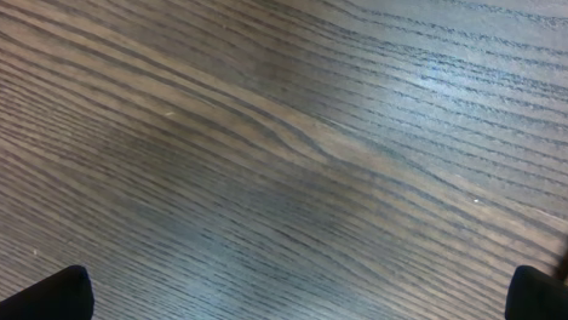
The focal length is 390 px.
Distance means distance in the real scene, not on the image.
What's the spatial distance between the spot at column 346, row 266 and the spot at column 330, row 204?
32 millimeters
Range to the spot at column 470, row 126?
172 millimeters
How much distance separates the camera from the spot at column 515, row 112?
169 millimeters
Tell me how far into the scene the spot at column 330, row 204 sits, measured from the camera.
184 millimeters
Compute the depth of the spot at column 98, row 196 in camera coordinates.
194 millimeters
What is the depth value of the spot at column 126, row 209?
194 millimeters
What's the distance from my viewpoint to the spot at column 346, row 266?
189 millimeters
What's the camera's distance to the spot at column 190, row 135?
184 millimeters
